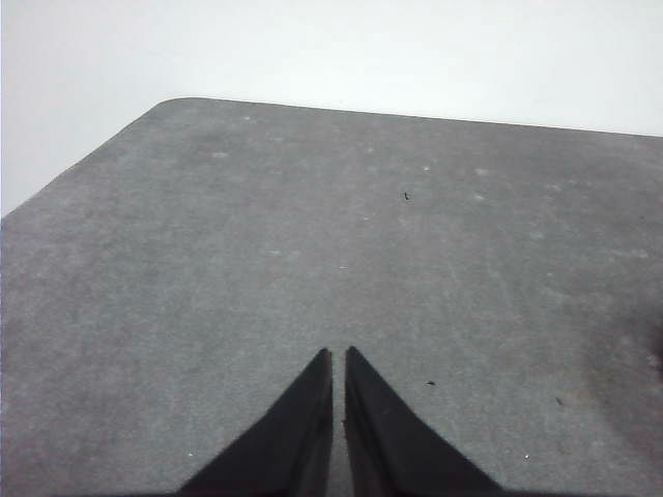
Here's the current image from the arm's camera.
> Estimate the true distance between the surface at (x=428, y=51) and the surface at (x=222, y=195).
About 38.4 centimetres
> I wonder if the surface at (x=237, y=263) is further away from the camera than the surface at (x=428, y=51).
No
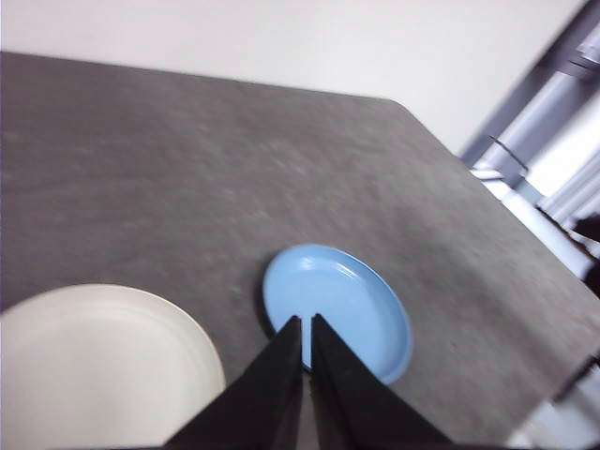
> Estimate the true distance between the surface at (x=45, y=436) and the surface at (x=159, y=43).
About 62.9 centimetres
> I wonder if the surface at (x=391, y=54) is further away from the camera than the surface at (x=159, y=43).
Yes
